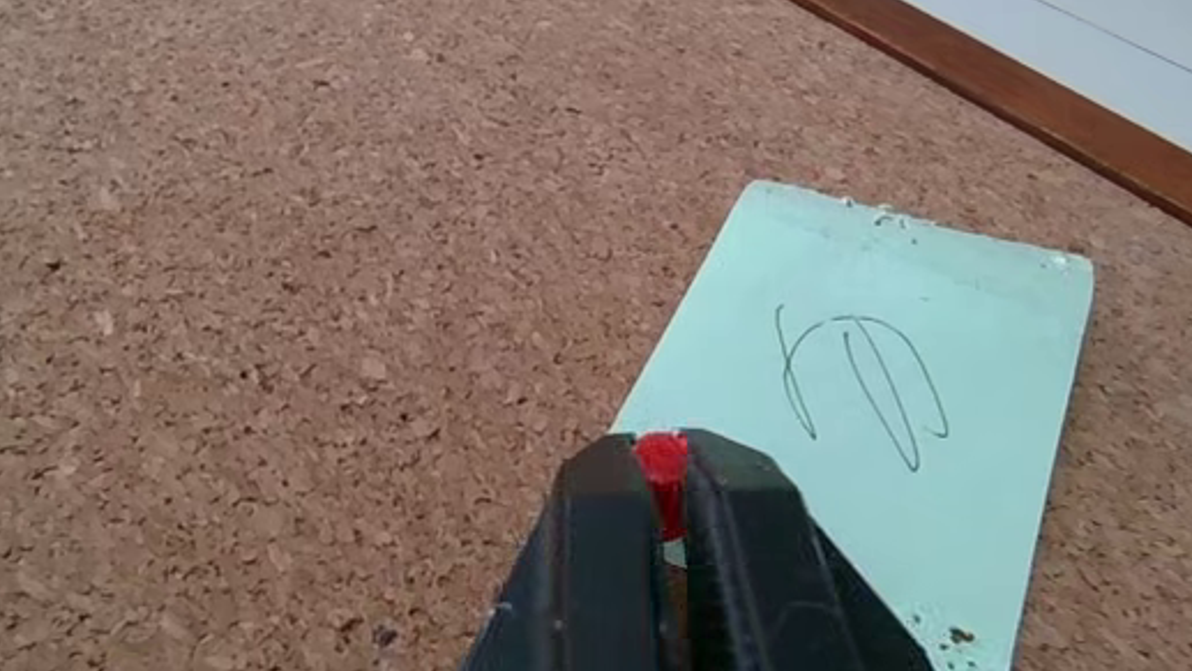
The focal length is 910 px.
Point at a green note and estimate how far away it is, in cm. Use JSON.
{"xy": [891, 351], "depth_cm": 12.4}
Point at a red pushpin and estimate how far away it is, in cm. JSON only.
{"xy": [660, 450], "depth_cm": 9.7}
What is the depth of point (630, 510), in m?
0.081
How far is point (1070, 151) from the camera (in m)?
0.163
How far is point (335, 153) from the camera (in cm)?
14.4
